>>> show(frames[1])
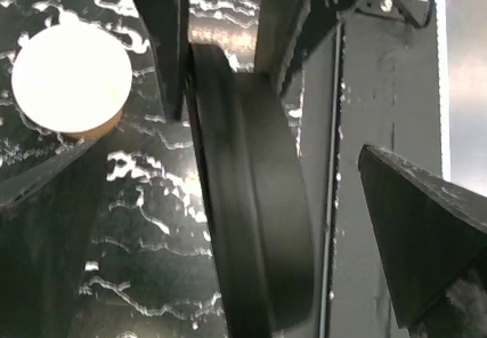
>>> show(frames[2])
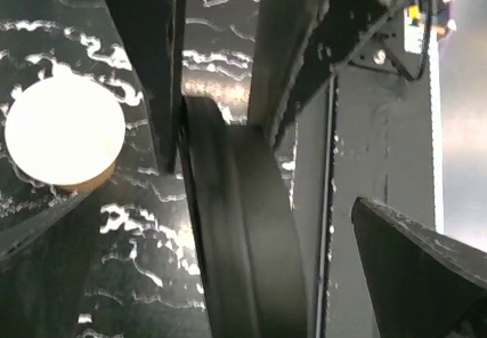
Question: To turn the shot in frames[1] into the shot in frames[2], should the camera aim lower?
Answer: No.

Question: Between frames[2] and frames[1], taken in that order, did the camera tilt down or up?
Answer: Down.

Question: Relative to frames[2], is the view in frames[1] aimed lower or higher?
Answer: Lower.

